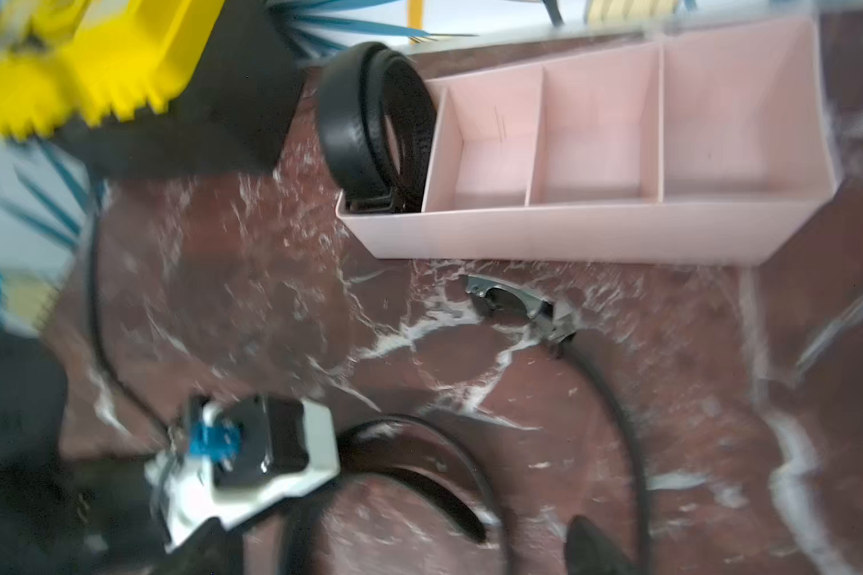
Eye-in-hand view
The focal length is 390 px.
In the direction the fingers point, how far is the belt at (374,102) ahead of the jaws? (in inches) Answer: 8.6in
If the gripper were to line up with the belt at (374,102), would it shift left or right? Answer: left
